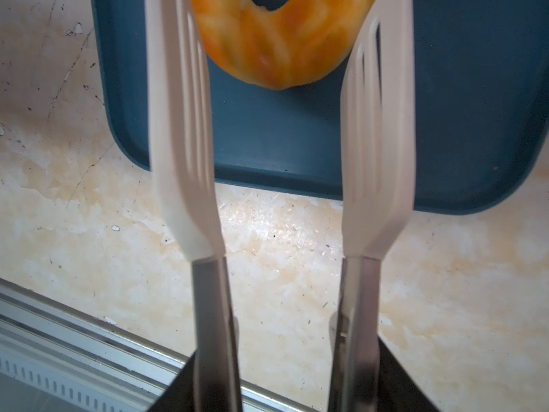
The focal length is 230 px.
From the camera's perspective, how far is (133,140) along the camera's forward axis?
178mm

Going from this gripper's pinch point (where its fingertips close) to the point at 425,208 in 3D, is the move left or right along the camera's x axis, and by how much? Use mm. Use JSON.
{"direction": "right", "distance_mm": 89}

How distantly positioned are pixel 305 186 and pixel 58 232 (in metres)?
0.237

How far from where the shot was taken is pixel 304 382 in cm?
21.7

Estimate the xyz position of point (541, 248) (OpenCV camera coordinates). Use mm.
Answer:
(175, 26, 141)

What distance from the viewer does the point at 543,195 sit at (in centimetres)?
13.2

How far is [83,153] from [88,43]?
7.7 cm

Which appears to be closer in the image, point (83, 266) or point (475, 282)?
point (475, 282)

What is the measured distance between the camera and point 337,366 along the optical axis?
7.2 centimetres

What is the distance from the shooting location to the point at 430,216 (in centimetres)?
15.1

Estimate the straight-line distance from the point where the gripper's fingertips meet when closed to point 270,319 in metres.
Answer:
0.118

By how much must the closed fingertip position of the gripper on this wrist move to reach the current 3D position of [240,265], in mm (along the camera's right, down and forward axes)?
(-32, -2, 100)

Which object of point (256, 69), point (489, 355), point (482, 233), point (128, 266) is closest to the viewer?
point (256, 69)

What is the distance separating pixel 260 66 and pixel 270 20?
0.78 inches

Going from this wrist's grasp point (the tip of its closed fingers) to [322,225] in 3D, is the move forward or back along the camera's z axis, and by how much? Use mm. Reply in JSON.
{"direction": "forward", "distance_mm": 75}

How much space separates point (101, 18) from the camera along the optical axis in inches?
6.02

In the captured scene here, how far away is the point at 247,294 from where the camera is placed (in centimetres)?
20.2

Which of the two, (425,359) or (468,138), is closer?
(468,138)

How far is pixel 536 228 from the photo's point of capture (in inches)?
5.45

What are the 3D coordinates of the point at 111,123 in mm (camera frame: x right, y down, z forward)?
(-114, -55, 169)

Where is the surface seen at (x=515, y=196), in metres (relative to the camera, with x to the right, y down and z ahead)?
(0.152, -0.006, 0.136)

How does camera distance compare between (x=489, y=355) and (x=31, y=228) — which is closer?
(x=489, y=355)

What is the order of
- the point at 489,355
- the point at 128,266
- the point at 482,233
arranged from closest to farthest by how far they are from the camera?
1. the point at 482,233
2. the point at 489,355
3. the point at 128,266

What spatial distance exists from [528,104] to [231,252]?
20.9cm

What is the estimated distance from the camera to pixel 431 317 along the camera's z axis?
6.75 inches

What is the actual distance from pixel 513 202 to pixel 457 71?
86 millimetres

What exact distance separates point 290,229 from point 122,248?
15.6 centimetres
